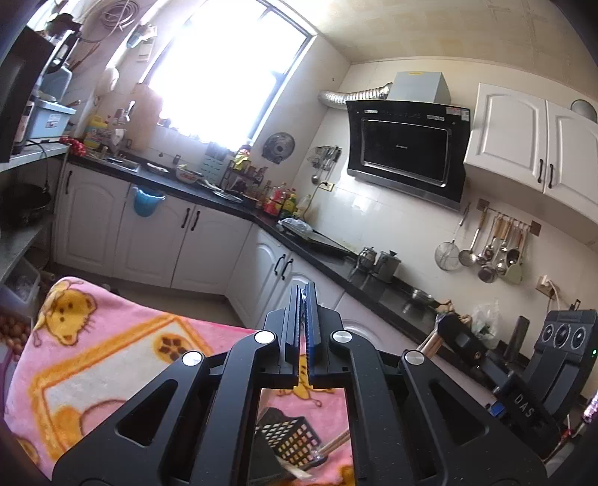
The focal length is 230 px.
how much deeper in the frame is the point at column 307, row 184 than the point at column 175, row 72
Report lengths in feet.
2.5 ft
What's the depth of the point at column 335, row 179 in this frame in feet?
6.1 ft
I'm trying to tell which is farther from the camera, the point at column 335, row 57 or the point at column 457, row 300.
the point at column 335, row 57
